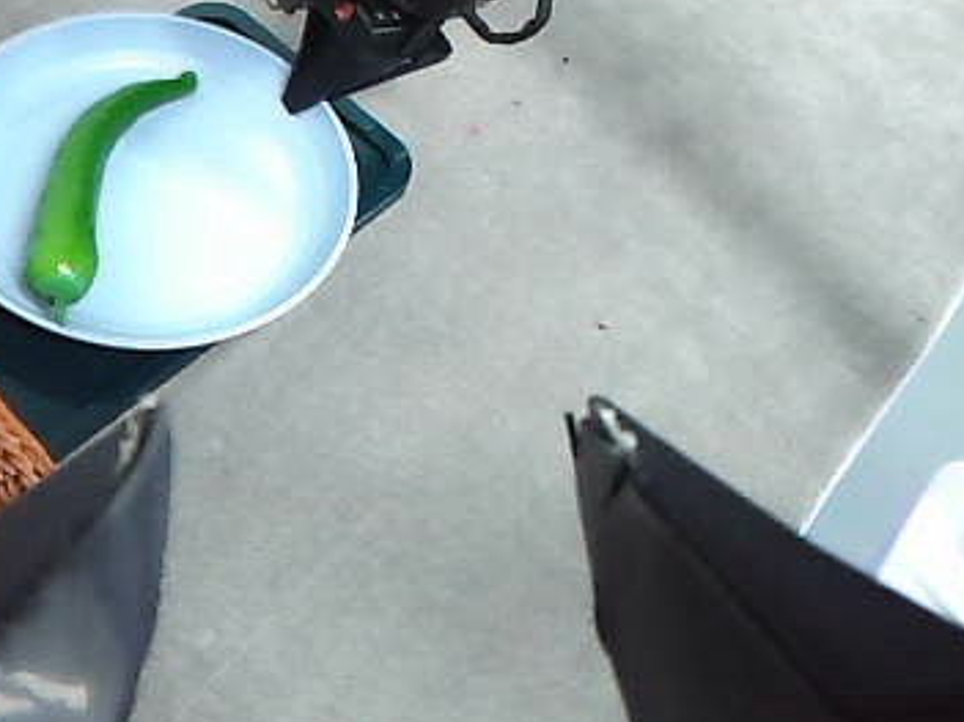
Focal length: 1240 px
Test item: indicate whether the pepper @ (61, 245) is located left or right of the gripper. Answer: left
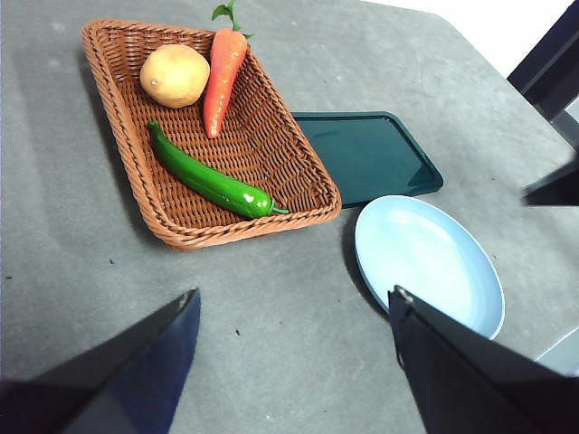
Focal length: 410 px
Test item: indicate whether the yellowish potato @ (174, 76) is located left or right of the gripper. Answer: left
